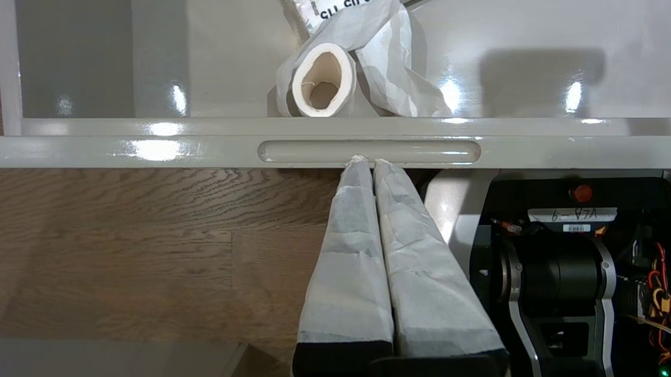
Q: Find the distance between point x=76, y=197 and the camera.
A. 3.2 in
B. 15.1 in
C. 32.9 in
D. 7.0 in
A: C
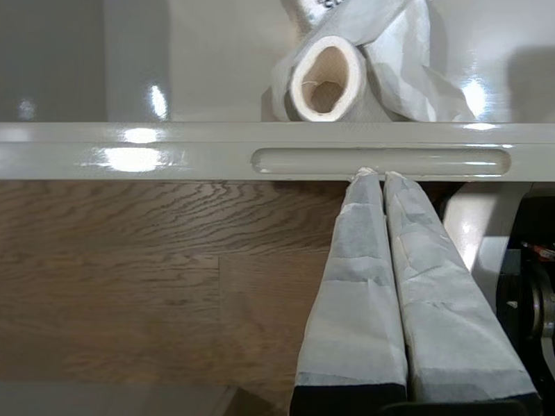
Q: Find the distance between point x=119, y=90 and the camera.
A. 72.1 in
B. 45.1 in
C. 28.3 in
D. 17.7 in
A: D
